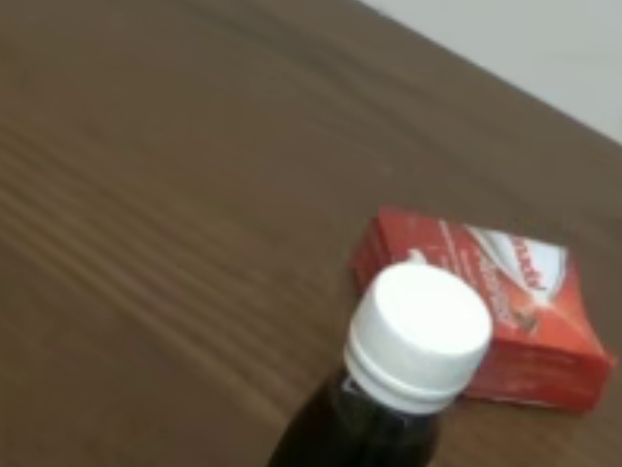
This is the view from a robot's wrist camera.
From the viewpoint of this photo, the spot at x=149, y=427 is 32.4 cm away.
The spot at x=585, y=64 has a depth from the camera of 61.0 cm.
The estimated depth of the spot at x=408, y=89 from the camera is 58.2 cm.
The depth of the spot at x=620, y=288 minus the depth of the spot at x=178, y=263 comes out to 9.5 cm.
When the spot at x=71, y=178 and the spot at x=168, y=449 are compared by camera distance, the farther is the spot at x=71, y=178.
